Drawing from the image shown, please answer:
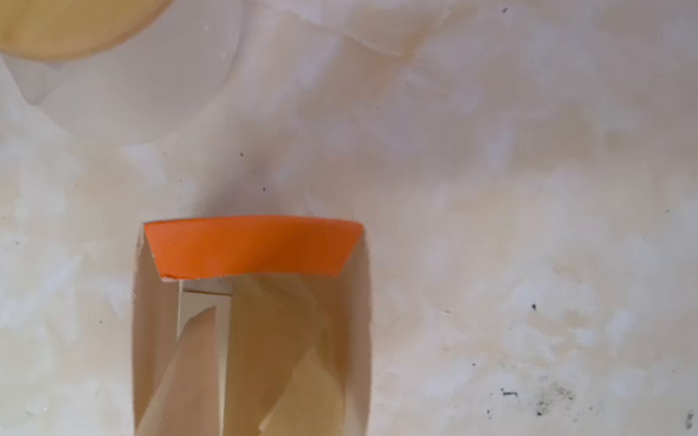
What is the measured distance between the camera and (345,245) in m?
0.133

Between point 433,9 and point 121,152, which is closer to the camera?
point 121,152

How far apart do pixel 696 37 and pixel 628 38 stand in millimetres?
24

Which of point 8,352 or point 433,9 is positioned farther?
point 433,9

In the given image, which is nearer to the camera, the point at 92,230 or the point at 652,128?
the point at 92,230

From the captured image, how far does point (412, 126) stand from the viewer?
25.4 centimetres

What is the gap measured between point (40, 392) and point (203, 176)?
0.124 meters

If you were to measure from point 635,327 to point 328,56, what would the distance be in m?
0.164

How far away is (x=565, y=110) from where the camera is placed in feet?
0.867

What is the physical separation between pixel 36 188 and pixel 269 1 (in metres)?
0.135

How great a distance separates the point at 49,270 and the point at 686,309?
0.889ft

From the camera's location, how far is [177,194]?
235 mm

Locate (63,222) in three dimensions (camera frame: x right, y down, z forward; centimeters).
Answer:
(-13.3, 0.1, 22.4)

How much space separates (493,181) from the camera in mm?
257

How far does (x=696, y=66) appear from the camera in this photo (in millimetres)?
273

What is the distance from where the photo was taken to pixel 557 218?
259mm

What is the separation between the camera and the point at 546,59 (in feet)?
0.870

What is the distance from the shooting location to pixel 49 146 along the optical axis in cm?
22.7

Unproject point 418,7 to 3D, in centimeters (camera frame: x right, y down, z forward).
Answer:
(2.4, -8.4, 25.9)

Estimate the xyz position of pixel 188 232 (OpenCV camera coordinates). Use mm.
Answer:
(-39, 3, 123)

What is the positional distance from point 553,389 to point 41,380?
226 mm
